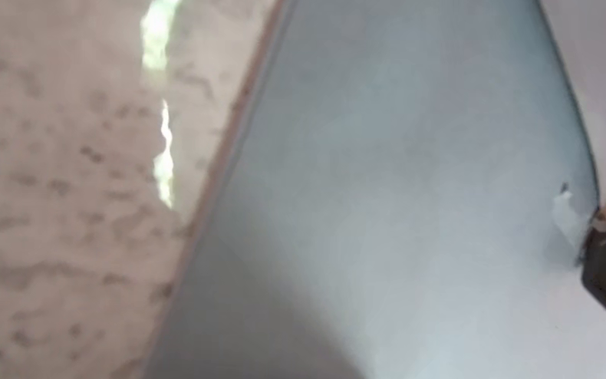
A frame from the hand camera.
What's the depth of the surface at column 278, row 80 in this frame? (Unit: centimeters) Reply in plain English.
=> The scene depth at the surface at column 278, row 80 is 6.0 cm.
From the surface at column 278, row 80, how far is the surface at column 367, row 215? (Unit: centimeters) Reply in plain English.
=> The straight-line distance between the surface at column 278, row 80 and the surface at column 367, row 215 is 2.6 cm.
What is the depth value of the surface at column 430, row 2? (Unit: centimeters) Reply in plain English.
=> From the viewpoint of this photo, the surface at column 430, row 2 is 6.6 cm away.
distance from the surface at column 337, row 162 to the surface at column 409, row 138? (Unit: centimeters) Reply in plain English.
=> Taking depth into account, the surface at column 337, row 162 and the surface at column 409, row 138 are 1.3 cm apart.
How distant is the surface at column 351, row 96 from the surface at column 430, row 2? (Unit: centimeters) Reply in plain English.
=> From the surface at column 430, row 2 to the surface at column 351, row 96 it is 1.6 cm.
